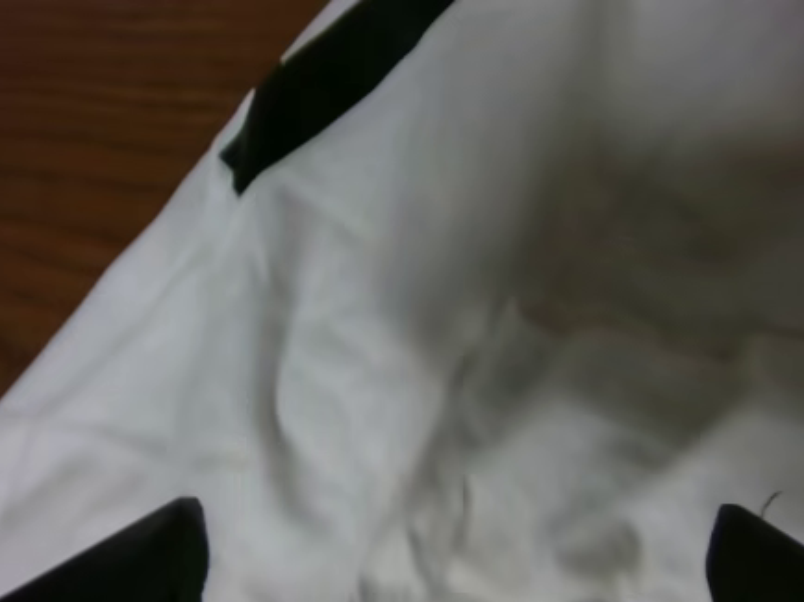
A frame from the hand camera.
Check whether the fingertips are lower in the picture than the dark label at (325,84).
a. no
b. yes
b
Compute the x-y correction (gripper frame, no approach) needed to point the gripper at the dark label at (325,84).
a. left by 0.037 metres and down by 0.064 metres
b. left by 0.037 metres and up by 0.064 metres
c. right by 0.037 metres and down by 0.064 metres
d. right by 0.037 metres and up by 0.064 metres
b
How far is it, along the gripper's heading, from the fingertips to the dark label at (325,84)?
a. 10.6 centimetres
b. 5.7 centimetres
a
